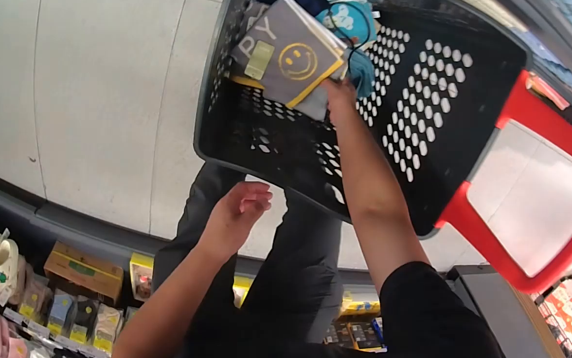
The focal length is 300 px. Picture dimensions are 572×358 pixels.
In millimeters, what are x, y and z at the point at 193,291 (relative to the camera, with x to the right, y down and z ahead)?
(-123, 151, 365)

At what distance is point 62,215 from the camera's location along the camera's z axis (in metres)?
1.332

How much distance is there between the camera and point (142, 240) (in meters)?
1.473

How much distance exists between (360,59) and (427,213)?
0.433 meters

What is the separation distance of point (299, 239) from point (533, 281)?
446 millimetres

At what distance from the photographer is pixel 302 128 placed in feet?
2.455

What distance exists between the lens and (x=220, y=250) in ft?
1.274

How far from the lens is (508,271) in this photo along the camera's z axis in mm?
329

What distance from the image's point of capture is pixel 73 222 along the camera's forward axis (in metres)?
1.349

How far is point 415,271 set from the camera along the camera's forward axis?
1.009ft

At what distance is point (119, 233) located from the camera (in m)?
1.440

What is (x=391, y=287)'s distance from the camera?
1.000ft

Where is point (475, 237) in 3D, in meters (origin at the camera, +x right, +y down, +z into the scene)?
(0.302, 0.103, 0.408)

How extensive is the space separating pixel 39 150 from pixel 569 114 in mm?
2424

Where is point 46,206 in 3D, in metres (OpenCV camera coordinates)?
(-1.357, 0.197, 1.287)
